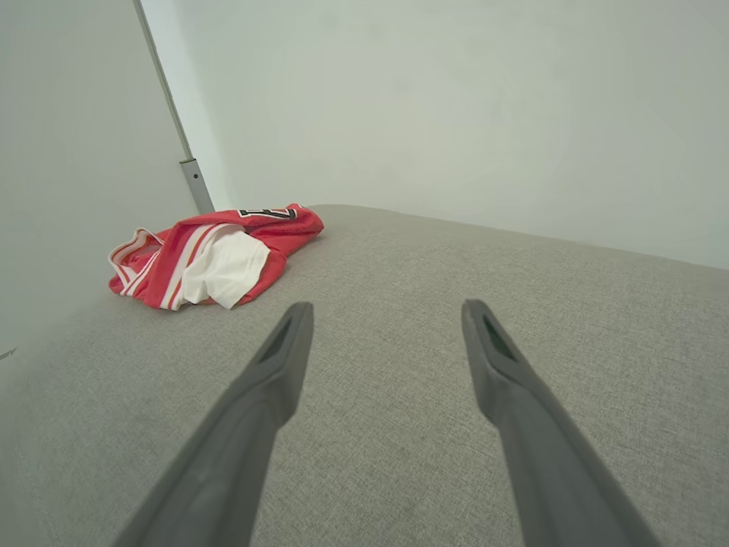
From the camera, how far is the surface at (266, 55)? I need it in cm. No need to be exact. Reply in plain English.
The surface at (266, 55) lies at roughly 83cm from the camera.
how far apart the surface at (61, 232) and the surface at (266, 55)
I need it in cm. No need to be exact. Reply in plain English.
A string stretched from the surface at (61, 232) to the surface at (266, 55) would measure 64cm.
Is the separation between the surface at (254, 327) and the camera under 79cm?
yes
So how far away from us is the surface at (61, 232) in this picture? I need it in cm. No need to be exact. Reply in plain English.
The surface at (61, 232) has a depth from the camera of 94cm.
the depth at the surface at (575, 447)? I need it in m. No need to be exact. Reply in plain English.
The surface at (575, 447) has a depth from the camera of 0.06m.
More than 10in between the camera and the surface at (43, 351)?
yes
